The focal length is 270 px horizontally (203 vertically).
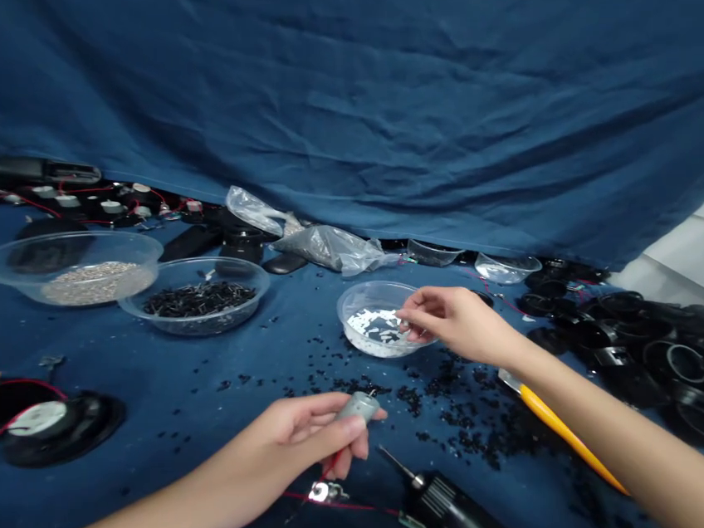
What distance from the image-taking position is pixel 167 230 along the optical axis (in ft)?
1.76

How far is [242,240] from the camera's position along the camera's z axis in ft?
1.56

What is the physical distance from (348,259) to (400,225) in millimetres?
182

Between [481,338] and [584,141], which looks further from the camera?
[584,141]

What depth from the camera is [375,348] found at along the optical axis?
32.4 centimetres

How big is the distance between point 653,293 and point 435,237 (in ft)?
1.69

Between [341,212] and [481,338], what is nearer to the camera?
[481,338]

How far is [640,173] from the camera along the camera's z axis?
0.39m

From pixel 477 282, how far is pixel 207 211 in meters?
0.58

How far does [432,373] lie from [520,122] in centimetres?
50.5

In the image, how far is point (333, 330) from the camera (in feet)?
1.18

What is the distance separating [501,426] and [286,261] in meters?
0.43

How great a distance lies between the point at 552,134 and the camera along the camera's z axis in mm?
384

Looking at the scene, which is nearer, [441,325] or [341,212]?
[441,325]

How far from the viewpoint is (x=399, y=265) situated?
53.5 centimetres

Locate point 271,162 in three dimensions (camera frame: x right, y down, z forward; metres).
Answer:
(-0.143, -0.246, 0.513)

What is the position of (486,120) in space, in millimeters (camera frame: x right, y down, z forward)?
(212, -300, 393)

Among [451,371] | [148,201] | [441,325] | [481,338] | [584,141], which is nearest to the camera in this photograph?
[481,338]

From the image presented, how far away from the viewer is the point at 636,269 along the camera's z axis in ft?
1.72

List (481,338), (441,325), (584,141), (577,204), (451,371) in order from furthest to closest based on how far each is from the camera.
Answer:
(577,204) → (584,141) → (451,371) → (441,325) → (481,338)

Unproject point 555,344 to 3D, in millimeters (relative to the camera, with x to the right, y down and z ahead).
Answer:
(308, 163, 362)

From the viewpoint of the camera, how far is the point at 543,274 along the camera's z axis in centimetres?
54.2

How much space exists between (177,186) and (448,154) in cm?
51.0
